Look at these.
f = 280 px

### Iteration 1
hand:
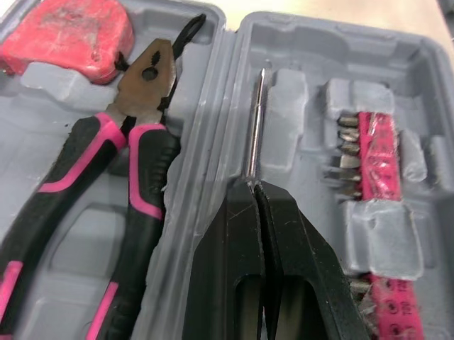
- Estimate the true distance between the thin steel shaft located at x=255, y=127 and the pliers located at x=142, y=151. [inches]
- A string stretched from the thin steel shaft located at x=255, y=127 to the pliers located at x=142, y=151 would measure 2.2 inches.
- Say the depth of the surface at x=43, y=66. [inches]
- From the lens, the surface at x=43, y=66 is about 5.6 inches away.
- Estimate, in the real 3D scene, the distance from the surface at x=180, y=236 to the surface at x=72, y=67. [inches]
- A straight line from the surface at x=180, y=236 to the surface at x=72, y=67 would be 4.2 inches long.
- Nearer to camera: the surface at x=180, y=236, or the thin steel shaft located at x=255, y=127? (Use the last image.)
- Between the surface at x=180, y=236 and the thin steel shaft located at x=255, y=127, the lens is nearest to the surface at x=180, y=236.

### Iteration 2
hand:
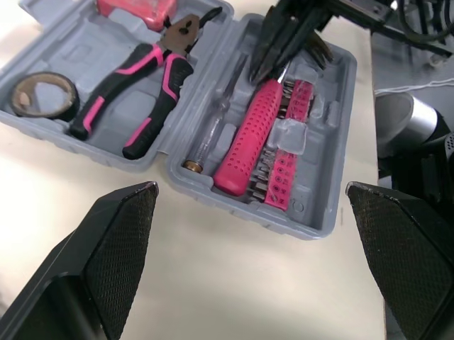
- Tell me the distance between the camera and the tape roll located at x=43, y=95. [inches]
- The tape roll located at x=43, y=95 is at a depth of 7.7 inches.

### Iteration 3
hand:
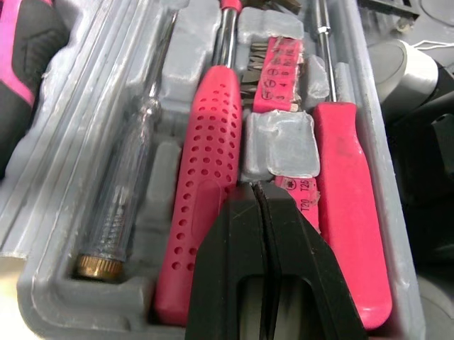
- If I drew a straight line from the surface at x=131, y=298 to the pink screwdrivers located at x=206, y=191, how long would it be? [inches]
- The Euclidean distance from the surface at x=131, y=298 to the pink screwdrivers located at x=206, y=191 measures 1.6 inches.
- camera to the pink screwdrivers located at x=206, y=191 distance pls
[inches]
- From where the picture was taken, the pink screwdrivers located at x=206, y=191 are about 3.8 inches away.
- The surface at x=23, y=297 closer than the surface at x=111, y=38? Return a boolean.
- true
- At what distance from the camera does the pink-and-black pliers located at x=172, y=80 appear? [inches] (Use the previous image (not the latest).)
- The pink-and-black pliers located at x=172, y=80 lie at roughly 8.7 inches from the camera.
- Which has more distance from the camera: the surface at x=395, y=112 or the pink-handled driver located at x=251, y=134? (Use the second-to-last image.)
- Of the pink-handled driver located at x=251, y=134 and the surface at x=395, y=112, the one sitting further away is the surface at x=395, y=112.
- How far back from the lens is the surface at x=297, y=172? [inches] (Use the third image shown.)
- The surface at x=297, y=172 sits 4.2 inches from the camera.
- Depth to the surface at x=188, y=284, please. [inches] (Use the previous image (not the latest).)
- The depth of the surface at x=188, y=284 is 6.7 inches.
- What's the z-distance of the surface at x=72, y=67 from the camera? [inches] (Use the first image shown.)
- From where the picture was taken, the surface at x=72, y=67 is about 5.6 inches away.
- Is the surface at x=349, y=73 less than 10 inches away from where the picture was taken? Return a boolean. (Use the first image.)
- true
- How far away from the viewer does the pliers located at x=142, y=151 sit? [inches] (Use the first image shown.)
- The camera is separated from the pliers located at x=142, y=151 by 4.8 inches.
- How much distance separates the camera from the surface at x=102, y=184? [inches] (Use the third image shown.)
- Looking through the camera, the surface at x=102, y=184 is about 3.7 inches away.
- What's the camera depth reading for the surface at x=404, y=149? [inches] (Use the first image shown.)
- The surface at x=404, y=149 is at a depth of 5.4 inches.
